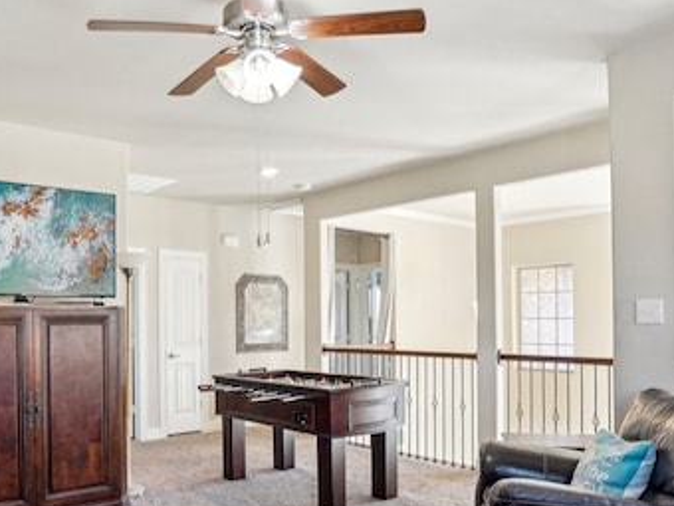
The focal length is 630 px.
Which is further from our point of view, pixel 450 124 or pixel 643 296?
pixel 450 124

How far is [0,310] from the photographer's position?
345cm

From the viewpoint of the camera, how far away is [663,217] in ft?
11.2

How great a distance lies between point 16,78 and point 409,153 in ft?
10.4

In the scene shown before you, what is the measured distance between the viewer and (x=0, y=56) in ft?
10.7

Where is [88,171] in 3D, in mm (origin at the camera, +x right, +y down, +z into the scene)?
(-1887, -607, 4664)

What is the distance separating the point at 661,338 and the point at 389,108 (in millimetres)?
2157

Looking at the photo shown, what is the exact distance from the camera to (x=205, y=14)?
9.81 ft

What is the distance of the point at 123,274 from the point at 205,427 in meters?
2.10

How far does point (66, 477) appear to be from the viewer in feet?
11.8

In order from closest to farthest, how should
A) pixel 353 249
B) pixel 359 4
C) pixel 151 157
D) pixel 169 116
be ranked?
pixel 359 4, pixel 169 116, pixel 151 157, pixel 353 249

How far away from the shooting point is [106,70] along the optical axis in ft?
11.5

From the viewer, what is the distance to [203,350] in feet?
23.2

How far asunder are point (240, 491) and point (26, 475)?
1.59 meters

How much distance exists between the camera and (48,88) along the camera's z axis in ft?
12.1

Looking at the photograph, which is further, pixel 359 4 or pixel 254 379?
pixel 254 379

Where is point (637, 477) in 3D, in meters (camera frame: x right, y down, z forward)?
(1.15, 0.87, 2.47)

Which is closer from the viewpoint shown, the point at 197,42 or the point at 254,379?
the point at 197,42

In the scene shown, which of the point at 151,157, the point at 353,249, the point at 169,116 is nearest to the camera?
the point at 169,116

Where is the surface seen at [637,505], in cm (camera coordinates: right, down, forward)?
(106, 90, 226)

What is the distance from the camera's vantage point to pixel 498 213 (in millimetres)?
5501

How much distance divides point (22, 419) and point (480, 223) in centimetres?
386

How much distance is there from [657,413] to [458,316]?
604cm
